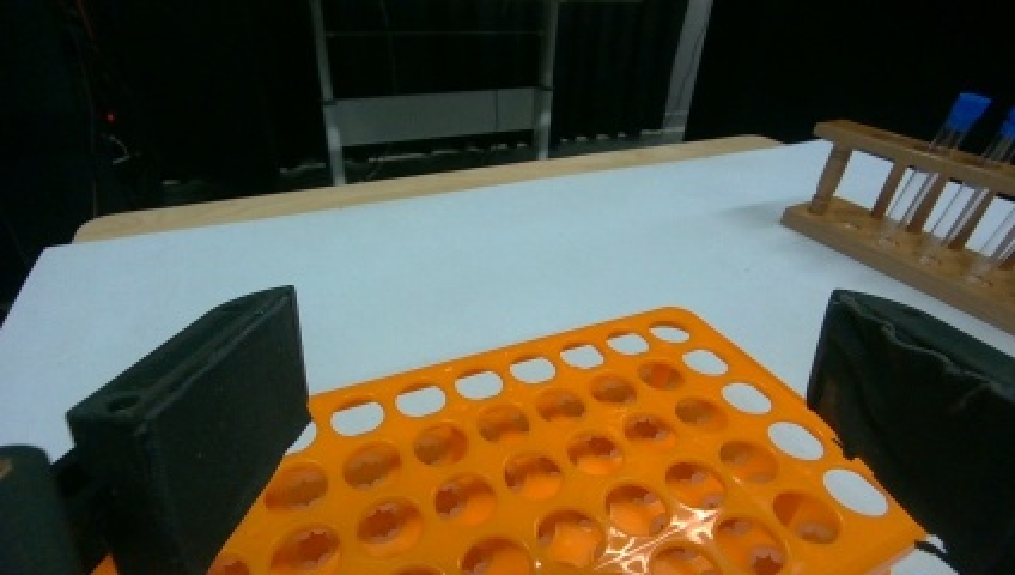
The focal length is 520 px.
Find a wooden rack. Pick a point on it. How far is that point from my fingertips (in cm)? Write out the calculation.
Where the fingertips would meet: pixel (551, 323), depth ≈ 11.4 cm
Wooden rack: pixel (836, 221), depth ≈ 41.6 cm
Ahead = object depth - fingertip depth = 41.6 - 11.4 = 30.2 cm
Right of the fingertips ≈ 25.6 cm
Down from the fingertips ≈ -6.2 cm
Straight-line distance = sqrt(ahead^2 + right^2 + down^2) = sqrt(30.2^2 + 25.6^2 + (-6.2)^2) = 40.1 cm
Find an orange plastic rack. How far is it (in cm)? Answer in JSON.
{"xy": [602, 449], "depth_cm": 17.9}
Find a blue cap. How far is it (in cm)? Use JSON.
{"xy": [970, 104], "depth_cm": 32.3}
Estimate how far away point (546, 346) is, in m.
0.215
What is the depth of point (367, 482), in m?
0.165
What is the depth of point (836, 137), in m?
0.385
